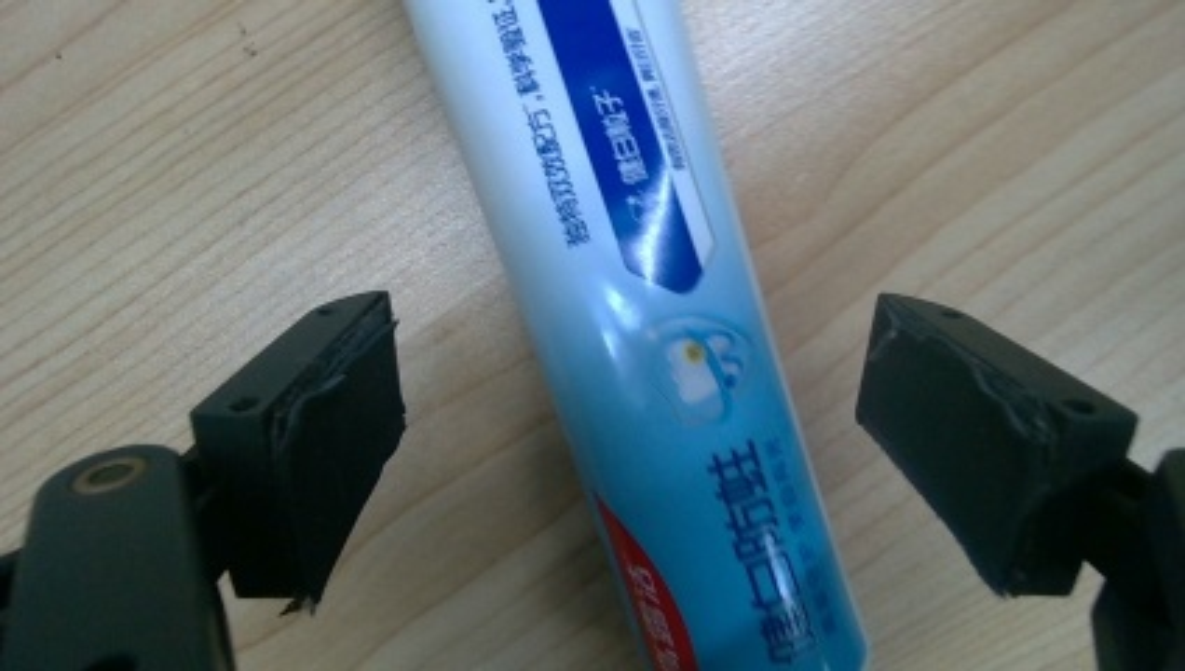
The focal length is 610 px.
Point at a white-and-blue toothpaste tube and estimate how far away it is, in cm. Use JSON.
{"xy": [560, 74], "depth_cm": 9.1}
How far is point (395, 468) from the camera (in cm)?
12.1
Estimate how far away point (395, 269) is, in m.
0.118
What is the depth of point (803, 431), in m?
0.122
